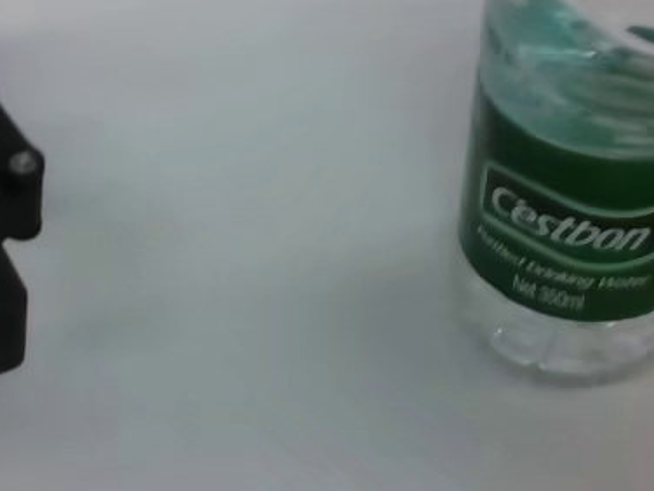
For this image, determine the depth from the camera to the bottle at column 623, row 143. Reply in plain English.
From the look of it, the bottle at column 623, row 143 is 8.4 inches from the camera.
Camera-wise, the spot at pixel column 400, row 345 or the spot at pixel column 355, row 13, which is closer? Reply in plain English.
Of the spot at pixel column 400, row 345 and the spot at pixel column 355, row 13, the shallower in depth is the spot at pixel column 400, row 345.
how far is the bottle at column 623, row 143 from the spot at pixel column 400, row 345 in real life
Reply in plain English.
The segment joining the spot at pixel column 400, row 345 and the bottle at column 623, row 143 has a length of 3.7 inches.
